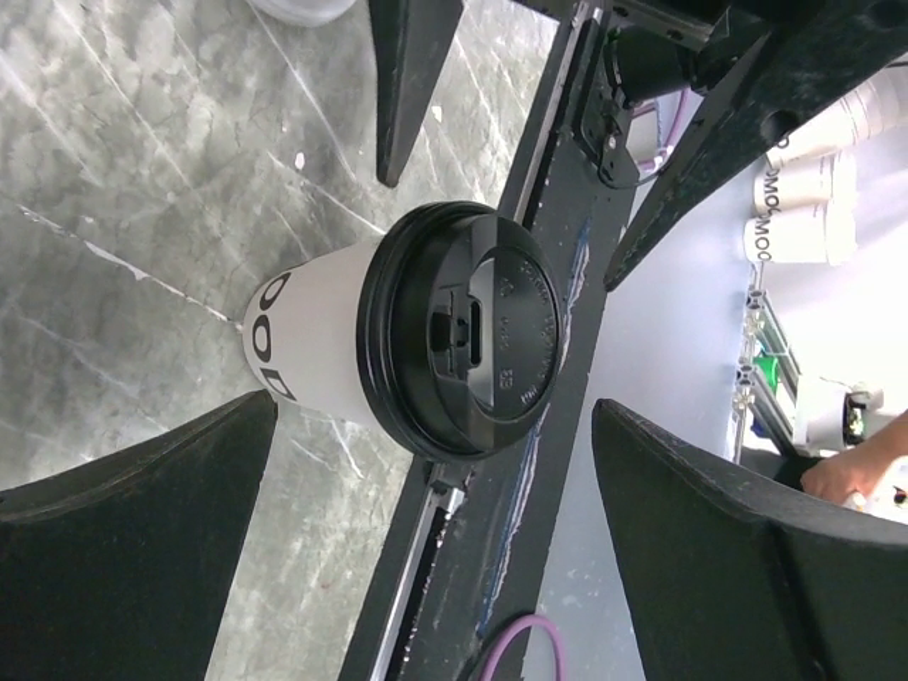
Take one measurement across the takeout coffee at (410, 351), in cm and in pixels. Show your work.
Physical size ≈ 10.9 cm
Endpoints: (298, 405), (551, 285)
Apparent size = √((551 − 298)² + (405 − 285)²) = 280 px
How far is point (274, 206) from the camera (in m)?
0.254
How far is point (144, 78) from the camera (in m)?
0.213
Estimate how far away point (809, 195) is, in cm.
77.1
